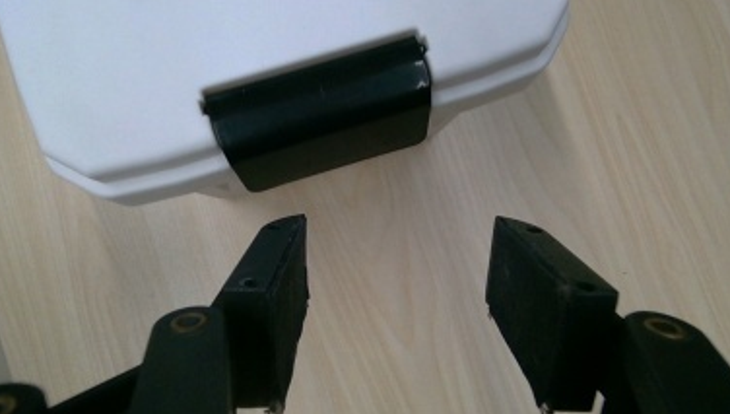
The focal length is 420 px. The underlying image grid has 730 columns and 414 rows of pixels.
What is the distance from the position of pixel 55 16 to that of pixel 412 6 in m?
0.108

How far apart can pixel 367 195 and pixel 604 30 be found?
7.83 inches

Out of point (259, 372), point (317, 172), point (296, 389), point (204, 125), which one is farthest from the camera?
point (296, 389)

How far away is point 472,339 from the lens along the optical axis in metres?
0.271

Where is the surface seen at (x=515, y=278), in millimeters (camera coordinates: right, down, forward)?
(32, 15, 90)

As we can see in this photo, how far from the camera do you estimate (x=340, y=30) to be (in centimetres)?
13.0

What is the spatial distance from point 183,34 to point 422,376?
232mm

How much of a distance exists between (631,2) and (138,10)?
0.315m

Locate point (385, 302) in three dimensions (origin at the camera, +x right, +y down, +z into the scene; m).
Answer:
(0.013, 0.061, 0.269)

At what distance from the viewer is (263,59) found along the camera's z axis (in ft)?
0.418

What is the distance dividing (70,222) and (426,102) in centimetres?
24.3

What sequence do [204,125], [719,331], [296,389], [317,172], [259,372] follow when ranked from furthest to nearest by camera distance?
[719,331] > [296,389] > [317,172] > [204,125] > [259,372]

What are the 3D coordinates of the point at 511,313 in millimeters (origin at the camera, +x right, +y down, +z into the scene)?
(32, 23, 91)

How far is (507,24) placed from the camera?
13.4 centimetres

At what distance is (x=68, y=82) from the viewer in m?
0.123

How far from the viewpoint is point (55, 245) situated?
25.7cm

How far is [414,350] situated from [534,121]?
0.171m

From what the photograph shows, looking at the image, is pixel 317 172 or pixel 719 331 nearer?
pixel 317 172

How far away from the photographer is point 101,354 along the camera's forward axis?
254mm

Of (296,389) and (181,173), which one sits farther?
(296,389)

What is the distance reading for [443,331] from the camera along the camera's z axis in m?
0.270

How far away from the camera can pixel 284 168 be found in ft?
0.462

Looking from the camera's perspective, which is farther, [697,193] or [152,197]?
[697,193]
